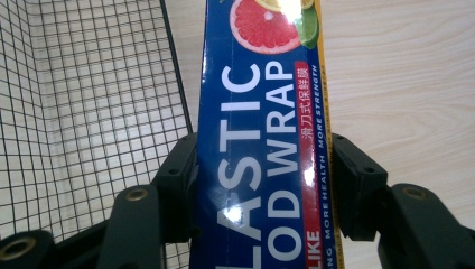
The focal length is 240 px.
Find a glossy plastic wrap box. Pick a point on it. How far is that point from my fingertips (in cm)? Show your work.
Where the fingertips would meet: at (258, 150), depth ≈ 11.4 cm
Glossy plastic wrap box: at (264, 216), depth ≈ 7.8 cm
Ahead = object depth − fingertip depth = 7.8 − 11.4 = -3.6 cm
Right of the fingertips ≈ -0.1 cm
Down from the fingertips ≈ 1.9 cm
Distance = √(ahead² + right² + down²) = √((-3.6)² + (-0.1)² + 1.9²) = 4.1 cm
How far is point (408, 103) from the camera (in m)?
0.300
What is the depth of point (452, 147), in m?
0.300
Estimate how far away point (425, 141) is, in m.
0.297
